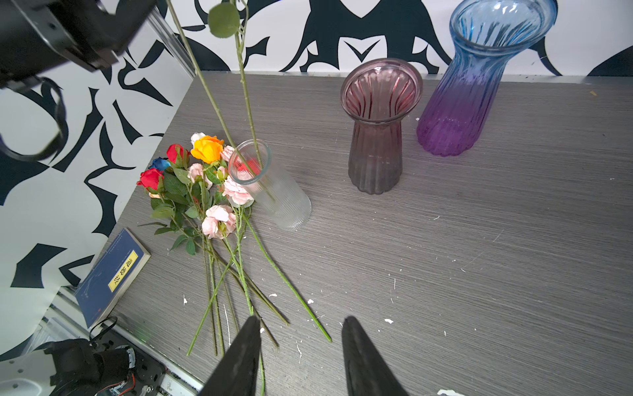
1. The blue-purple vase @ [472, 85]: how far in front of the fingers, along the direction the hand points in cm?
28.3 cm
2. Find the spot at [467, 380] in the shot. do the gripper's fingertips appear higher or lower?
higher
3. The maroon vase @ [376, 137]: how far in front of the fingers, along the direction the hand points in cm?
25.3 cm
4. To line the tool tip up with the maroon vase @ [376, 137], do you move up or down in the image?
up
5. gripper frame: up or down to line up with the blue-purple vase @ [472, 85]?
up
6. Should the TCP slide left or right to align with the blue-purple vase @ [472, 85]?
right
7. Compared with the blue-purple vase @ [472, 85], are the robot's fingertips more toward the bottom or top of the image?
bottom
